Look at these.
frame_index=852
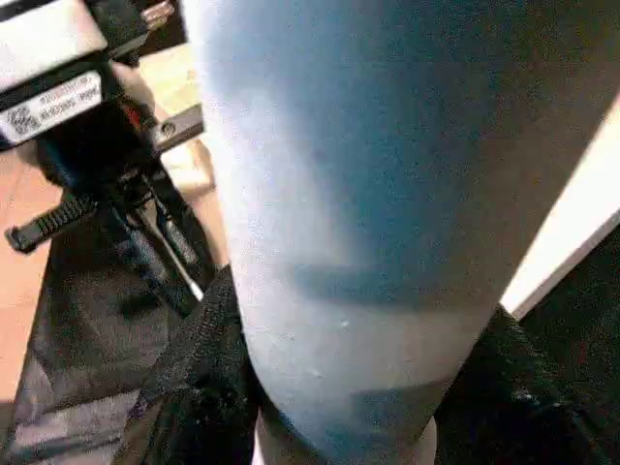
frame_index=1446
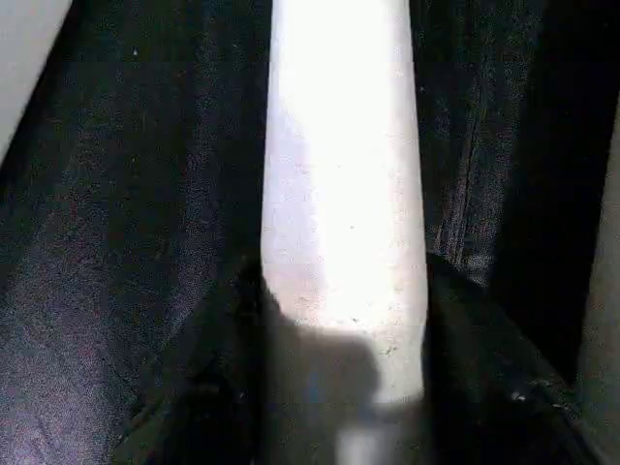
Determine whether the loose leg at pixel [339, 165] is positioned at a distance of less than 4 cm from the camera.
No

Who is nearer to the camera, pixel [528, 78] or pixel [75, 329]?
pixel [528, 78]

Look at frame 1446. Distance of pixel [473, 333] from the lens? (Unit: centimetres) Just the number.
7.7

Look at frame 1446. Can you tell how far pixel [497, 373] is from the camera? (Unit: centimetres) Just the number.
6.8

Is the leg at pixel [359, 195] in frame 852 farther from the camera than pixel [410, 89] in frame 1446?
No

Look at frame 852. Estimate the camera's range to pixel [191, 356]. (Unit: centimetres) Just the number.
7.3

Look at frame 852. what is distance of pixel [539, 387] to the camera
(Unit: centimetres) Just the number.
6.6

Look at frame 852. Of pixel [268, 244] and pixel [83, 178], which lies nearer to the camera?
pixel [268, 244]

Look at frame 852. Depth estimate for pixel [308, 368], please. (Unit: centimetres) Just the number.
6.7

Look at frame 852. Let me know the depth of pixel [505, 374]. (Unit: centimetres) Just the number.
7.1

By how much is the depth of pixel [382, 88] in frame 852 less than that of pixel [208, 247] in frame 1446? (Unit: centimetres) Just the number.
10.5

